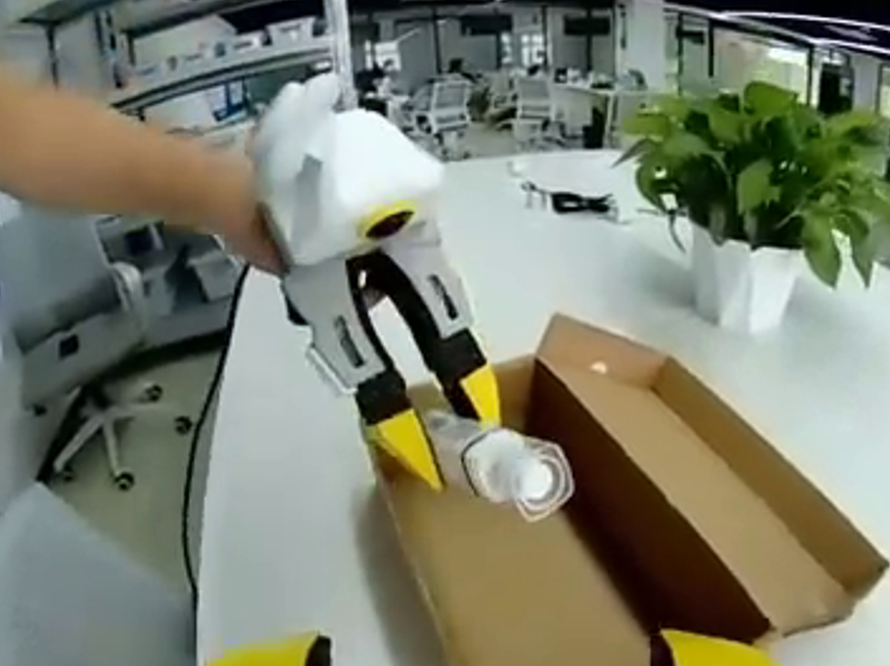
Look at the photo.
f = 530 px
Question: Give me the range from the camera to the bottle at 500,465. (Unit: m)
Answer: 0.22

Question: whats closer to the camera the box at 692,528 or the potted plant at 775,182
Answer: box

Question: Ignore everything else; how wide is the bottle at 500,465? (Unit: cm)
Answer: 3

